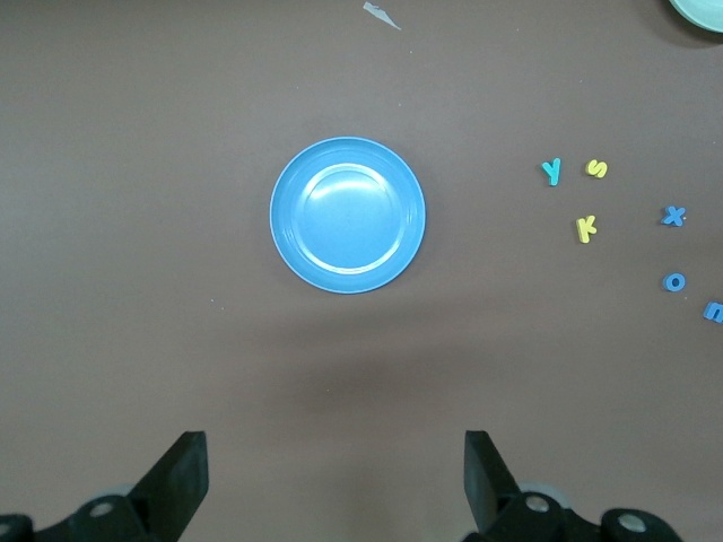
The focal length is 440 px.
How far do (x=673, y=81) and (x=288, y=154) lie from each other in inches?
19.60

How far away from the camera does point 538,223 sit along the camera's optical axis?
1.888ft

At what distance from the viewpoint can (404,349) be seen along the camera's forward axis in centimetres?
60.0

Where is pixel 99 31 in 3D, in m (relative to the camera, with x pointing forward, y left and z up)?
(0.545, 0.333, 0.308)

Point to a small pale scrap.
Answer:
[383, 12]

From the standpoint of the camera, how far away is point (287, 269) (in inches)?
23.08

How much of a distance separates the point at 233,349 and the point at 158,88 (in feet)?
1.161

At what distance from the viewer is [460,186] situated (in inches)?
22.43

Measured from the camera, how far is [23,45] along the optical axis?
1.799ft

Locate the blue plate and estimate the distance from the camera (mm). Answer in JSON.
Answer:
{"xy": [349, 216], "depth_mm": 570}

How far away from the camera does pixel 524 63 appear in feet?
1.796

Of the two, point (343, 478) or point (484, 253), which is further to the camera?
point (343, 478)

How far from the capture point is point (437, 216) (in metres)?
0.575

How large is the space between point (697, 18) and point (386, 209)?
0.435 m

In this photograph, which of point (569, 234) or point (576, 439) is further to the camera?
point (576, 439)

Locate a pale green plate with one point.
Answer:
[697, 10]

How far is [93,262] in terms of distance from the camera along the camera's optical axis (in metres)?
0.587

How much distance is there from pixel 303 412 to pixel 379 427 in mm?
109

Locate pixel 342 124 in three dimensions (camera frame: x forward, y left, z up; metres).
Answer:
(0.560, 0.028, 0.194)
